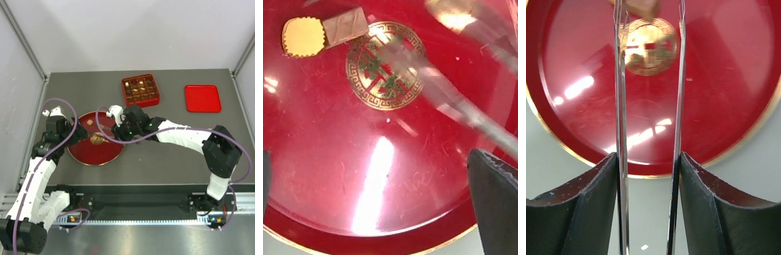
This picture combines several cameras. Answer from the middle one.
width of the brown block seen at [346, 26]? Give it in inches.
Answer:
Close to 0.7 inches.
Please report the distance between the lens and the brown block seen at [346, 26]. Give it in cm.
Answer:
It's 26.9 centimetres away.
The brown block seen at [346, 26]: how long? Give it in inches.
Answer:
Probably 1.2 inches.
